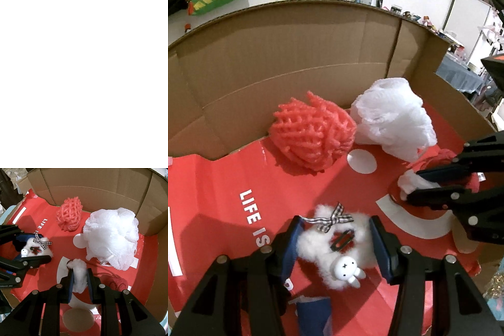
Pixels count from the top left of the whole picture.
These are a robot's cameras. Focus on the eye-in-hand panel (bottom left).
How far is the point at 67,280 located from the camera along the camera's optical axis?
86mm

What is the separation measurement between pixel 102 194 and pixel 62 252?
0.132 metres

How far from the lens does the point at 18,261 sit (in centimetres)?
8.4

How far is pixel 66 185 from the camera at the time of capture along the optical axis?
0.121 metres

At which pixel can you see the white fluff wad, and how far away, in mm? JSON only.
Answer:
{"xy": [79, 275], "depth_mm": 105}

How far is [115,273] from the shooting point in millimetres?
127

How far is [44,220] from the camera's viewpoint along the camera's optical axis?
18.4 centimetres

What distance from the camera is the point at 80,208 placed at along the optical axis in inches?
4.98

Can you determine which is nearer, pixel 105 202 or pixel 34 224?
pixel 105 202

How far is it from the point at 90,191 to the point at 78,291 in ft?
0.564

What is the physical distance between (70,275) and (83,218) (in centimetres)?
12.7

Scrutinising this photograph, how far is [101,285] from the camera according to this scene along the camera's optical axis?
0.254ft

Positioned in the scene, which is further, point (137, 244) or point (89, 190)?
point (137, 244)

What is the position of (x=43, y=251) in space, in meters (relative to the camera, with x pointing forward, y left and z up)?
(0.131, 0.073, 0.001)

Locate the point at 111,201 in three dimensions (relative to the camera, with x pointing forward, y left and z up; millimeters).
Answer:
(120, -52, 93)

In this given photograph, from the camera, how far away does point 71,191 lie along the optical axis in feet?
0.434

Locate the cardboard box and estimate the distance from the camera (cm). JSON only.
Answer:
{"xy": [106, 185], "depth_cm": 9.3}

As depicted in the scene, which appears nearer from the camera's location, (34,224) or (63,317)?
(63,317)

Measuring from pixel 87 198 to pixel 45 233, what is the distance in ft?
0.397
